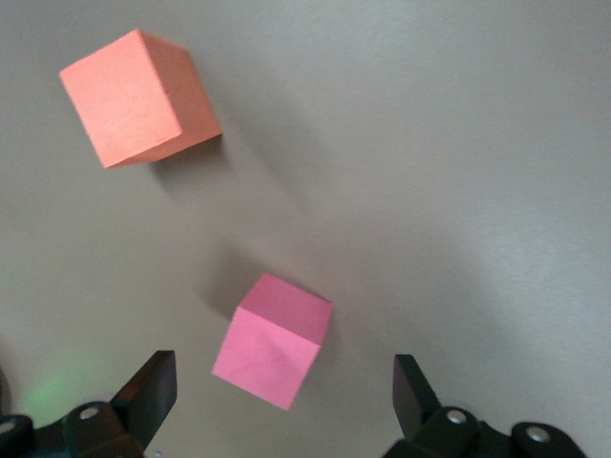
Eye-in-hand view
**Find the left/right offset of the block located at x=136, y=93 relative to the tips of the gripper. I need it in centimetres. A rough figure will do. Write numbers in words.**
left: nine centimetres

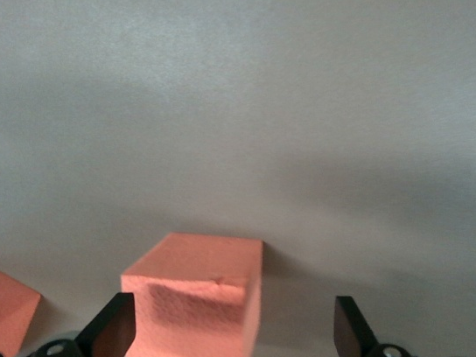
**Find the left/right offset of the pink block located at x=196, y=285 relative to the tips of the gripper. I need it in centimetres. A rough figure will do. Write numbers in words.**
left: two centimetres

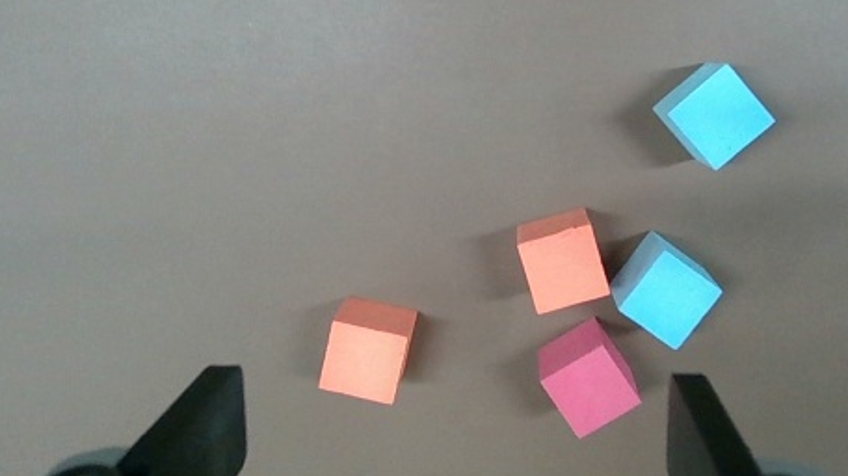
**Find the left/right offset of the bumpy foam light blue cube located at x=713, y=112 relative to the tips of the gripper. I need it in centimetres. A rough figure will do. Write numbers in words.**
right: seventeen centimetres

